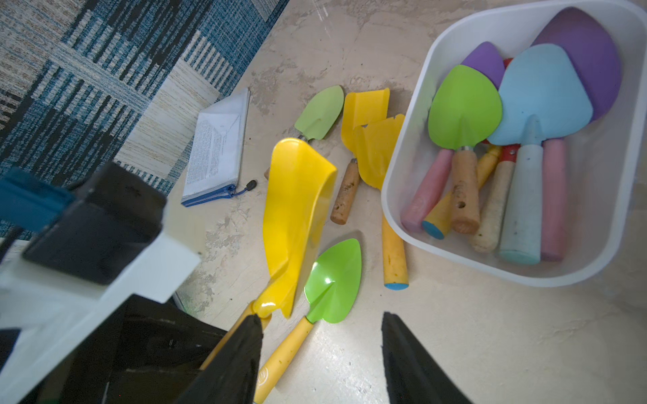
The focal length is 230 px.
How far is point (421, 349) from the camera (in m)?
0.074
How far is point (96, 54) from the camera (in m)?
0.417
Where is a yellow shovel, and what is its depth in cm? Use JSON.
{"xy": [302, 173], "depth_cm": 12.9}
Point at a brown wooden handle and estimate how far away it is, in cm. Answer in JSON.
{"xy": [347, 192], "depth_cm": 29.7}
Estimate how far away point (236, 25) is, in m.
0.553
